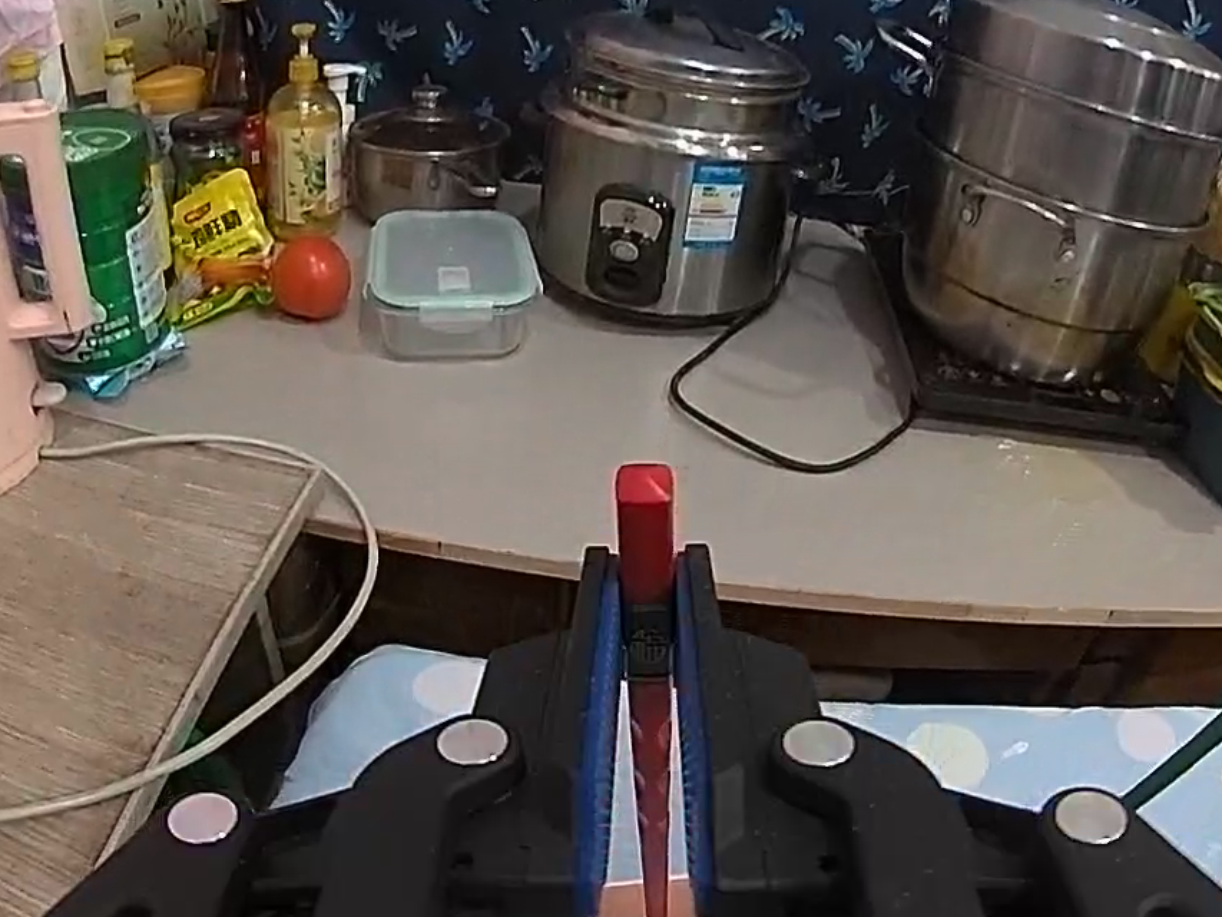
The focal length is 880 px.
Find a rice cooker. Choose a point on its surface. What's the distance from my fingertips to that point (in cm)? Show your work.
Where the fingertips would meet: pixel (644, 570), depth ≈ 13.1 cm
Rice cooker: pixel (679, 145), depth ≈ 73.6 cm
Ahead = object depth − fingertip depth = 73.6 − 13.1 = 60.5 cm
Right of the fingertips ≈ 2.9 cm
Down from the fingertips ≈ -20.0 cm
Straight-line distance = √(ahead² + right² + down²) = √(60.5² + 2.9² + (-20.0)²) = 63.8 cm
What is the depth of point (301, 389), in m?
0.679
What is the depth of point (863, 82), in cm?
99.5
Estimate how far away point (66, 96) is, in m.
0.772
